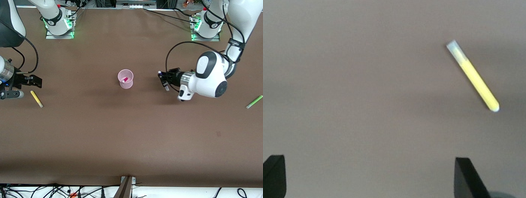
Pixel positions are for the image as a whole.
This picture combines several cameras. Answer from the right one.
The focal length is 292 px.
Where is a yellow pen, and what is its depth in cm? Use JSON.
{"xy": [473, 76], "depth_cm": 44.4}
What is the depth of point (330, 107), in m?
0.468
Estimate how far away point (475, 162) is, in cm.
48.8
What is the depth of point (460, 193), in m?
0.136
